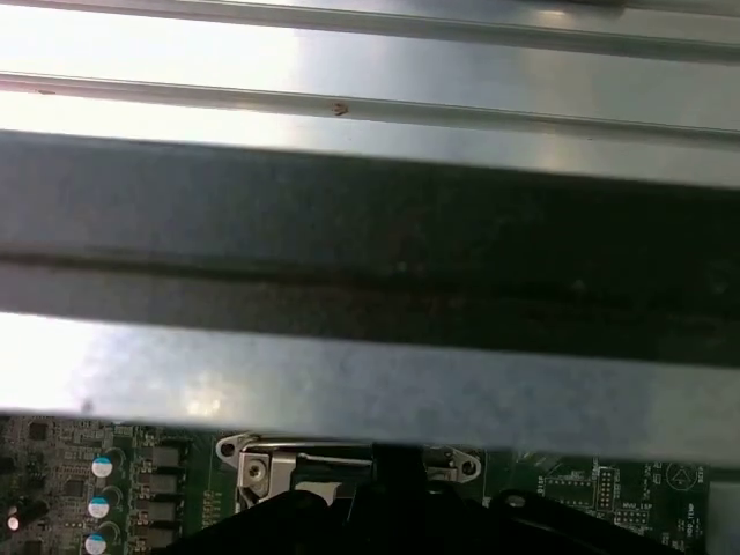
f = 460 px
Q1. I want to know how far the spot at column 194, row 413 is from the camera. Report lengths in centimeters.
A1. 2.9 centimeters

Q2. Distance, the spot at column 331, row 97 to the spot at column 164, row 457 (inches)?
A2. 6.5 inches

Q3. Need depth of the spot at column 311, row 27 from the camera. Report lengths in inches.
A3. 8.2 inches

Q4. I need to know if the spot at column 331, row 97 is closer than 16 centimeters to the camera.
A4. No

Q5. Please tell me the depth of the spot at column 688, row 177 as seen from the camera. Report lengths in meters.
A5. 0.210 meters

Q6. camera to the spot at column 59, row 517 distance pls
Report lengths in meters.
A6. 0.176 meters

